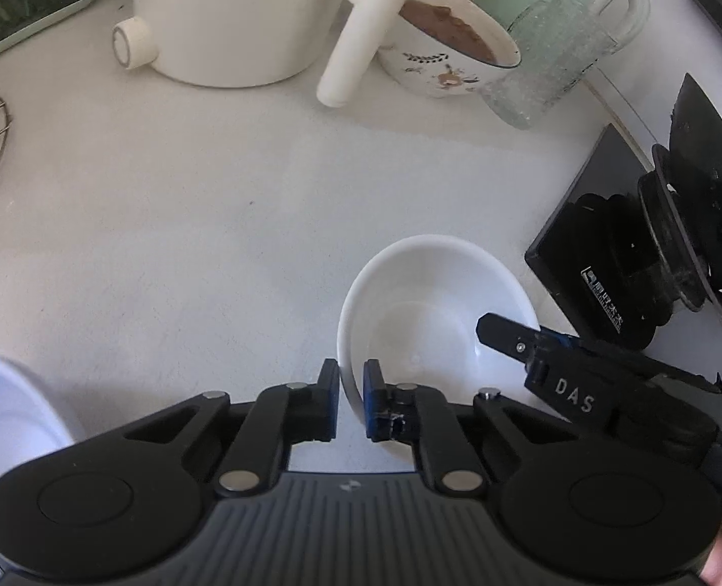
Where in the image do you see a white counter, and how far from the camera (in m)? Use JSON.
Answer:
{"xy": [190, 205], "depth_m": 0.199}

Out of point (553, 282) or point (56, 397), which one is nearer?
point (56, 397)

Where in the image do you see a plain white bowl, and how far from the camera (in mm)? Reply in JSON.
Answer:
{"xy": [434, 312], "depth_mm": 204}

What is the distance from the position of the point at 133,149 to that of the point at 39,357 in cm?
13.7

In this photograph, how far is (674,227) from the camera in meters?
0.30

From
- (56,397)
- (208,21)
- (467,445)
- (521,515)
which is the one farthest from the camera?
(208,21)

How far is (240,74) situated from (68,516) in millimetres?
265

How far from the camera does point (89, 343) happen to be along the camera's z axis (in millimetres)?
155

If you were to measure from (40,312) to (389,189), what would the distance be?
23.2 cm

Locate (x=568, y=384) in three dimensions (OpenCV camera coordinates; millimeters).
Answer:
(81, 36, 129)

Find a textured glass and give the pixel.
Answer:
(549, 59)

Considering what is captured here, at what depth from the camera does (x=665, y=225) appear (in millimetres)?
315

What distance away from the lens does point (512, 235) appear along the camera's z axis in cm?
28.9

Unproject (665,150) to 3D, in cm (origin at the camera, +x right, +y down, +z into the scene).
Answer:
(39.6, -17.9, 34.5)

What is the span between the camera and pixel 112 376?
15.5cm

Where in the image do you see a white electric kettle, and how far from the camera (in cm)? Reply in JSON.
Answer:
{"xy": [231, 18], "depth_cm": 17.3}

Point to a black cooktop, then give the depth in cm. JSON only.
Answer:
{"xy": [570, 246], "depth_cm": 30.2}

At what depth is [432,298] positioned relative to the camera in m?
0.20

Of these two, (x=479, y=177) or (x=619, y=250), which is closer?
(x=479, y=177)

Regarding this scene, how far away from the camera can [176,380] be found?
0.17 meters

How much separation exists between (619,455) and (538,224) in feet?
0.95

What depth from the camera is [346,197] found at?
0.786ft
